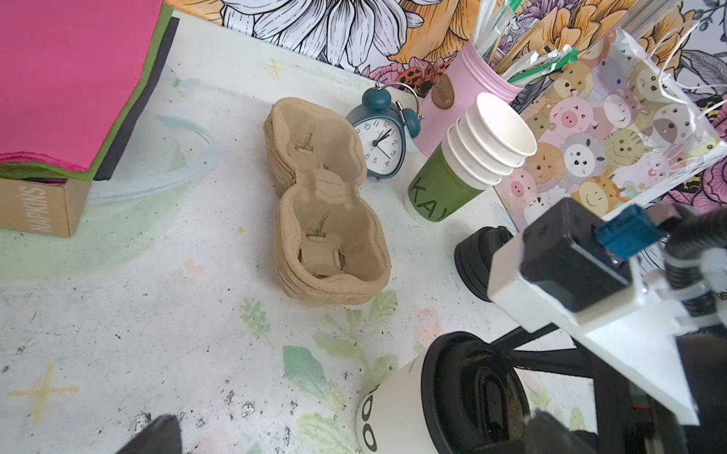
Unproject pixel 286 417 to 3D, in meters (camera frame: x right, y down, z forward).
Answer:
(-0.061, 0.142, 0.279)

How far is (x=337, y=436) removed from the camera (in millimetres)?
292

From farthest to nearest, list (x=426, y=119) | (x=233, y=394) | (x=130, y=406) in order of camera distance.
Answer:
(x=426, y=119), (x=233, y=394), (x=130, y=406)

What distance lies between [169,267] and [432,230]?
33.6cm

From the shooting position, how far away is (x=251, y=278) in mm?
323

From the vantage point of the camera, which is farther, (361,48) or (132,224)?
(361,48)

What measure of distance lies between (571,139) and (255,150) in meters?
0.474

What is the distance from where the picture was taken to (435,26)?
0.620 m

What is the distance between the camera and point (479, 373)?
9.23 inches

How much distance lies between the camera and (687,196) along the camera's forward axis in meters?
0.650

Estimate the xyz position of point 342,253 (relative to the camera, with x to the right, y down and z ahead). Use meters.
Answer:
(-0.022, 0.025, 0.358)

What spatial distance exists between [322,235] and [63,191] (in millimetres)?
204

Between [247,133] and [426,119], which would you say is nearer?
[247,133]

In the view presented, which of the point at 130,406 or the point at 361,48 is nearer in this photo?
the point at 130,406

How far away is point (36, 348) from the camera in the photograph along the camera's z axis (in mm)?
221

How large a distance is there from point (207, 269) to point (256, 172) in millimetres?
124

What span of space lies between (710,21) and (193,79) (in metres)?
0.849

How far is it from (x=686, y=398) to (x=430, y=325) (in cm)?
27.1

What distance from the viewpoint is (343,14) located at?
0.559 meters

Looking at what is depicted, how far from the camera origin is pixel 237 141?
1.303ft

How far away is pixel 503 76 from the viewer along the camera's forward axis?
49.5cm

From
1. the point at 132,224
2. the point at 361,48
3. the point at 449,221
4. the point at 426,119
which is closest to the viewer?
the point at 132,224

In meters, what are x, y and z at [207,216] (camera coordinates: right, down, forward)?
(-0.147, -0.009, 0.331)
